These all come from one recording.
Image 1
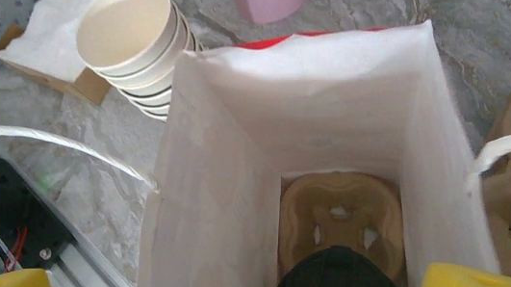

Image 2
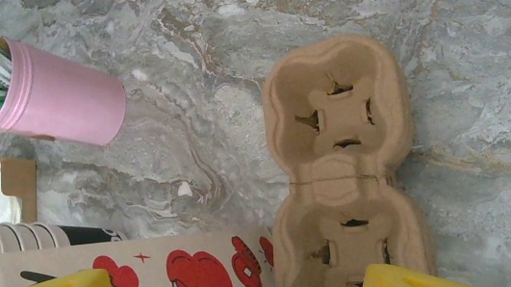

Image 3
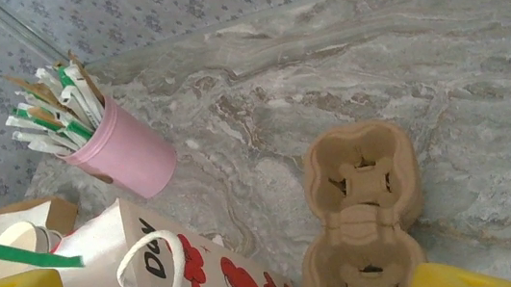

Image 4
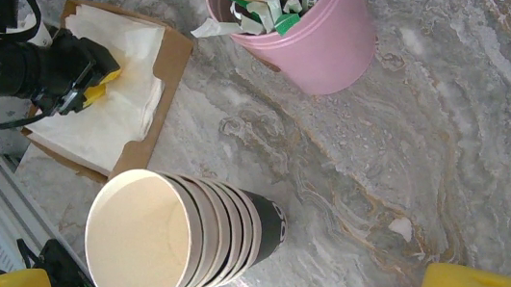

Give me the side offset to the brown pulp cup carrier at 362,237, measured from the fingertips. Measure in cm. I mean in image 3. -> right 11.3
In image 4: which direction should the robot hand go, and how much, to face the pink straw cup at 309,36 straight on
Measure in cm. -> right 5.5; up 2.6
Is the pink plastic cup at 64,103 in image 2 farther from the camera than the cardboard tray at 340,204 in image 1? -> Yes
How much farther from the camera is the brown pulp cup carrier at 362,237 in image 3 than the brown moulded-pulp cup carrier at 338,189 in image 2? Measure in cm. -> 6.4
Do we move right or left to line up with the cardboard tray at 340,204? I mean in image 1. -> right
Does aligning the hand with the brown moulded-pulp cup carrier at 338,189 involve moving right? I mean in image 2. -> Yes
